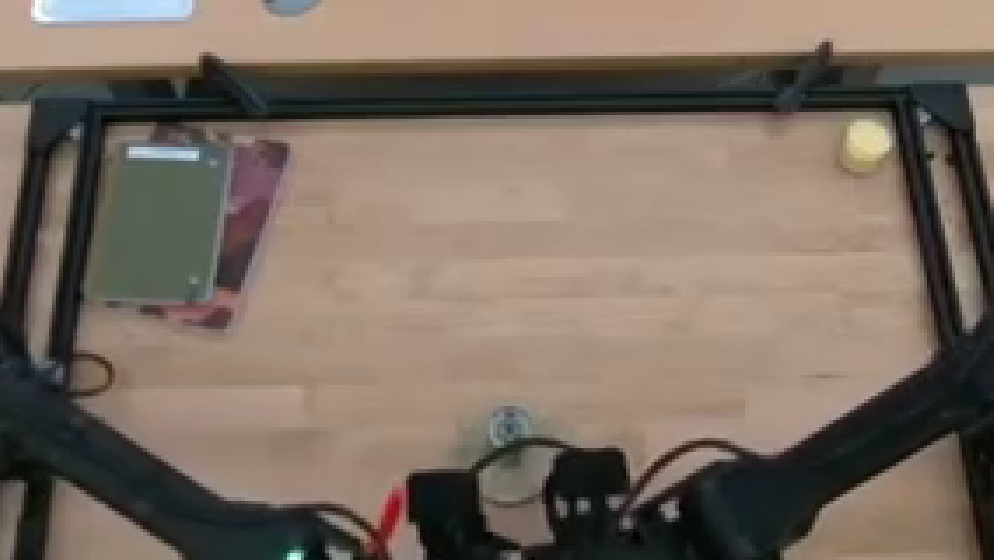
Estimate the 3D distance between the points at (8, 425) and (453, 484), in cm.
30.6
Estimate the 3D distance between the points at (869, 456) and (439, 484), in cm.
30.1
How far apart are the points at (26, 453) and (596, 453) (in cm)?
43.0
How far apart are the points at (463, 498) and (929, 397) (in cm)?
32.4
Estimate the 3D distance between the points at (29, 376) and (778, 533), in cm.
46.1
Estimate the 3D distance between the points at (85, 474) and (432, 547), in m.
0.27
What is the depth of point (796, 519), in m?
0.70
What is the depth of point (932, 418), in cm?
66.5
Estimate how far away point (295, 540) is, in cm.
68.7
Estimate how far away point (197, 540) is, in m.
0.67
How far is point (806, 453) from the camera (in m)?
0.70
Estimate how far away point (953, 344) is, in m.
0.67
